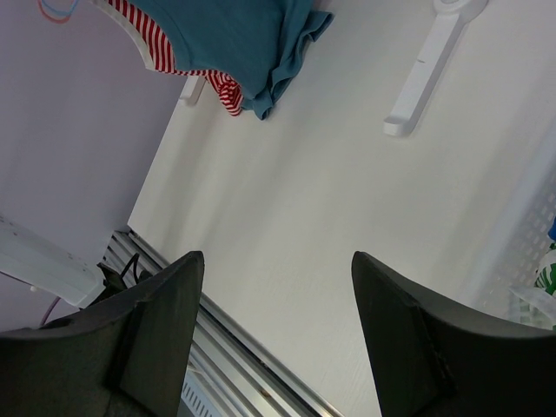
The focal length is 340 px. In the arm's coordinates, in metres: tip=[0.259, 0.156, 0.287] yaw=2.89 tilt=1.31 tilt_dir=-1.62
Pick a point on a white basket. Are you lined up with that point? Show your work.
White basket: pixel (518, 242)
Where the gripper would land, going straight down: (444, 305)
Gap right in the picture: about 0.077 m
Gap up in the picture: about 0.052 m
Picture right, in the arm's axes = (cos(yaw), sin(yaw)) = (cos(2.89), sin(2.89)) = (-0.969, 0.249)
Picture up, in the arm's axes = (-sin(yaw), cos(yaw)) = (-0.249, -0.969)
Move = gap right * picture right + gap up * picture up = 0.077 * (-0.969, 0.249) + 0.052 * (-0.249, -0.969) = (-0.088, -0.031) m
New position = tip + move = (0.259, 0.156) + (-0.088, -0.031) = (0.171, 0.125) m
Distance to move = sqrt((-0.088)^2 + (-0.031)^2) = 0.093 m
Lined up (within 0.02 m)? 0.093 >= 0.02, so no
